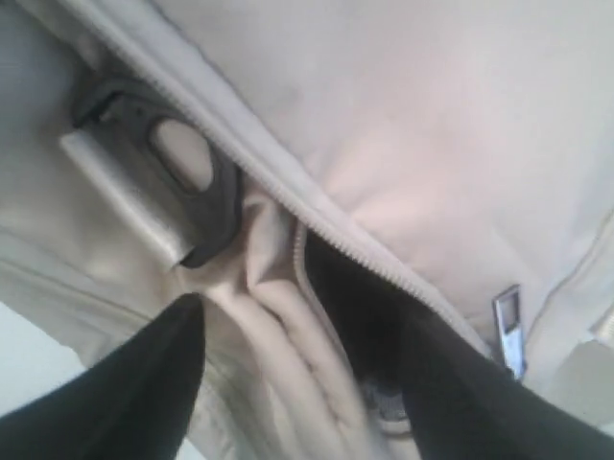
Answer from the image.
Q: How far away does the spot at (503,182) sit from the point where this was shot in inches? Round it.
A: 4 in
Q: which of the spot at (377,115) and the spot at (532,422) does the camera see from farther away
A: the spot at (377,115)
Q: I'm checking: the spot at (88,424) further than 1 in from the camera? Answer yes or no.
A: yes
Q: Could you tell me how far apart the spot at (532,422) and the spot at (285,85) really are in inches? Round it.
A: 3 in
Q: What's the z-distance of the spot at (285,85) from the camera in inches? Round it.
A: 4 in
